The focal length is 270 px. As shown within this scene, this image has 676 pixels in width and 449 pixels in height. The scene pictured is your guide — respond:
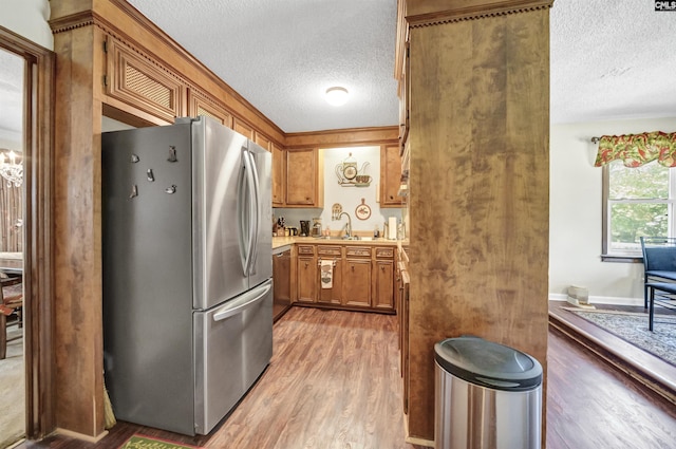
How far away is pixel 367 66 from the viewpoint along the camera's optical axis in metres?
2.29

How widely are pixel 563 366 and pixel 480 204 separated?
2.03m

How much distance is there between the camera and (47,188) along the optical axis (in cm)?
155

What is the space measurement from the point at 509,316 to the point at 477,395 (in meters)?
0.47

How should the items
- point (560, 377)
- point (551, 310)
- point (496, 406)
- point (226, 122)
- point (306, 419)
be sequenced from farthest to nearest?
point (551, 310) > point (226, 122) > point (560, 377) > point (306, 419) > point (496, 406)

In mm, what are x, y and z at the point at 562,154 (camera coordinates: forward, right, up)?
(3855, 3237, 1005)

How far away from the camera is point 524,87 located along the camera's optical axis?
134 cm

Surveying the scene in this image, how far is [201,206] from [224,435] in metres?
1.34

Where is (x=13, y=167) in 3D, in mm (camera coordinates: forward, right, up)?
(1774, -2156, 379)

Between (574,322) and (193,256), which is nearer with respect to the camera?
(193,256)

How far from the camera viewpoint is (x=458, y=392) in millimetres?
1181

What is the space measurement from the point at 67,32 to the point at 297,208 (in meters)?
3.16

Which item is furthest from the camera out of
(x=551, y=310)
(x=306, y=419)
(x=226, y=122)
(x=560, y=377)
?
(x=551, y=310)

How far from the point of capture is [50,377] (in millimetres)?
1567

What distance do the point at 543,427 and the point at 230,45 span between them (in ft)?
10.3

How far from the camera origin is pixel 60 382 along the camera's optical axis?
5.20 feet

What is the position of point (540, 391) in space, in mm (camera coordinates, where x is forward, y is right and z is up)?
(1125, 851, -702)

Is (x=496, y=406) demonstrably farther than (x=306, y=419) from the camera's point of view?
No

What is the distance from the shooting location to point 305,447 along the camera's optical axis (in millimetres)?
1479

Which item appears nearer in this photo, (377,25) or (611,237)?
(377,25)

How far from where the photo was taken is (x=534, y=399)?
43.7 inches

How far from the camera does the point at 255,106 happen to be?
125 inches

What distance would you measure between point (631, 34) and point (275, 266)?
3758mm
